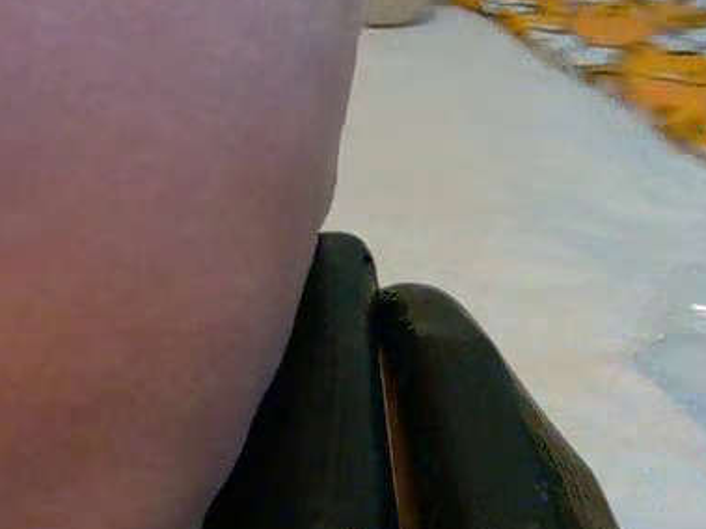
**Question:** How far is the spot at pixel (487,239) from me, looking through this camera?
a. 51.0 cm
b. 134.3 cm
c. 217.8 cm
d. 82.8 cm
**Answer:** a. 51.0 cm

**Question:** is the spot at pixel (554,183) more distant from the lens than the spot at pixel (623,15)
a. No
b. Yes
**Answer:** a. No

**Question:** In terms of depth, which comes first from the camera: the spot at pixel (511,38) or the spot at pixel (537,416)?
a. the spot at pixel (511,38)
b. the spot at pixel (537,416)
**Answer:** b. the spot at pixel (537,416)

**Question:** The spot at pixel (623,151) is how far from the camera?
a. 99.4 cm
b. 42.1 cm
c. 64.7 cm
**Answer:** c. 64.7 cm

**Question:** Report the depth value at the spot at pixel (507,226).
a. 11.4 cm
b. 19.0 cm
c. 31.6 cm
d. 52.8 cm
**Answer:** d. 52.8 cm

